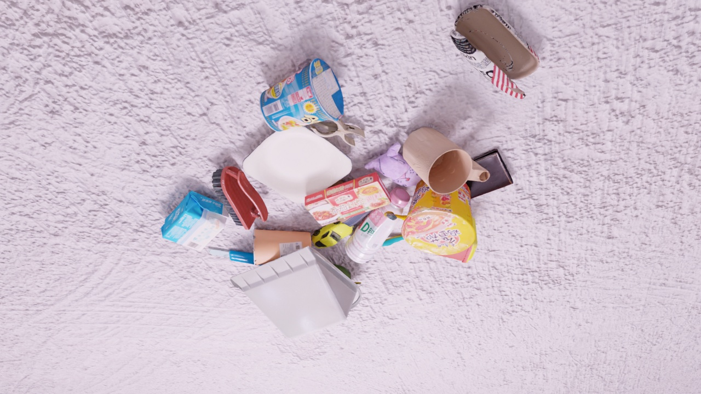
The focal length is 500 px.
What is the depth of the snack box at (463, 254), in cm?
106.8
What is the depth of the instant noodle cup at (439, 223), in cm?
97.0
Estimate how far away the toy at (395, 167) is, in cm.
94.1
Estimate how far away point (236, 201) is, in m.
0.936
